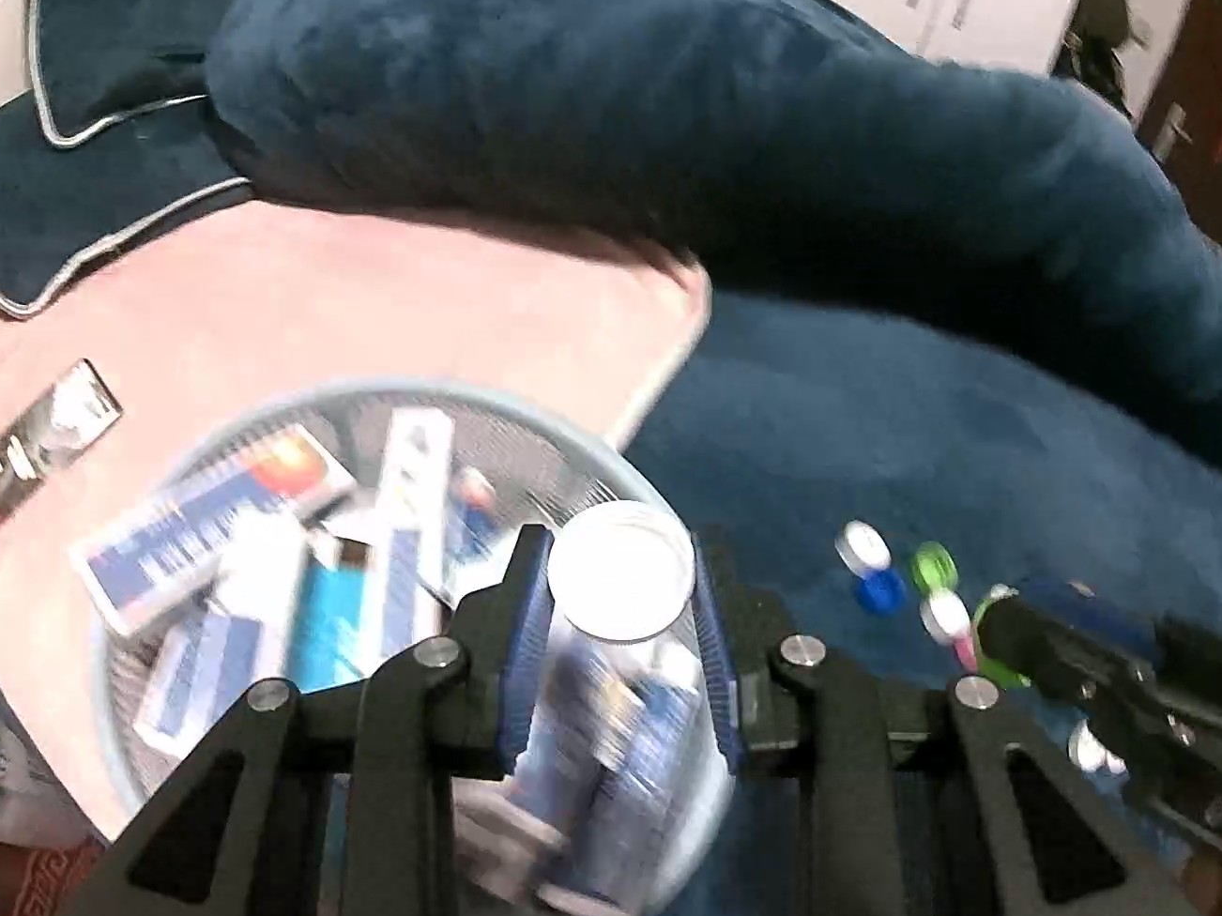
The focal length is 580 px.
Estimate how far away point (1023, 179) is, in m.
0.424
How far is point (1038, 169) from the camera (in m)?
0.418
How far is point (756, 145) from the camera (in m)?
0.426
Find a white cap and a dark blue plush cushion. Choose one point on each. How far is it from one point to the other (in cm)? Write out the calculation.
White cap: pixel (622, 558), depth ≈ 11.2 cm
Dark blue plush cushion: pixel (518, 67), depth ≈ 42.3 cm
Difference across the image ≈ 32.3 cm
Depth difference = 42.3 - 11.2 = 31.1 cm
Straight-line distance = √(difference across the image² + depth difference²) = √(32.3² + 31.1²) = 44.8 cm
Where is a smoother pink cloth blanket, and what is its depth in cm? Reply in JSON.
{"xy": [252, 304], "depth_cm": 37.8}
